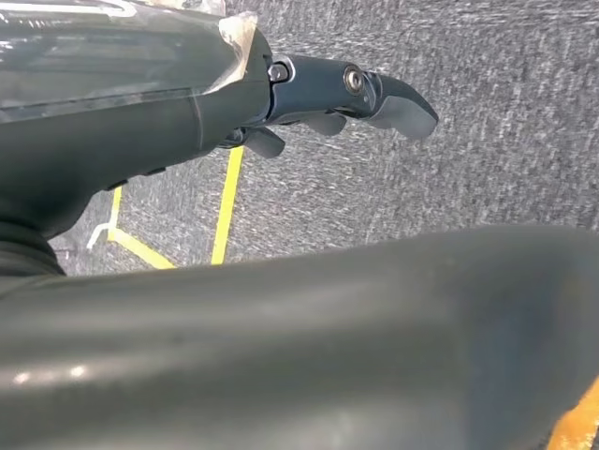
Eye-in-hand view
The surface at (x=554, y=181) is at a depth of 37.5 cm.
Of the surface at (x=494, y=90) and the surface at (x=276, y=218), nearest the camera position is the surface at (x=494, y=90).
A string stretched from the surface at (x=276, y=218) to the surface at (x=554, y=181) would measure 35.9 cm.
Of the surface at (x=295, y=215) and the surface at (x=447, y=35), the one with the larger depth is the surface at (x=295, y=215).
